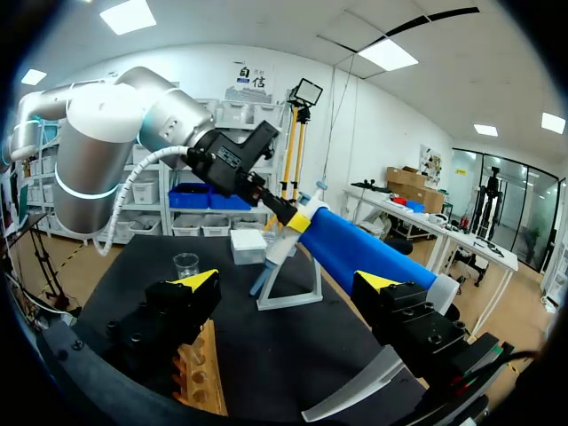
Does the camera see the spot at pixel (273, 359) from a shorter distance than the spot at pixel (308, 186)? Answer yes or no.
yes
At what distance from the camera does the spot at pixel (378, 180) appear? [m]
3.0 m
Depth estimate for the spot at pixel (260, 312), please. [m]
0.4 m
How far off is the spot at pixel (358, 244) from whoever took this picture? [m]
0.2 m
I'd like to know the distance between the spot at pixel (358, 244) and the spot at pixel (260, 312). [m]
0.3 m
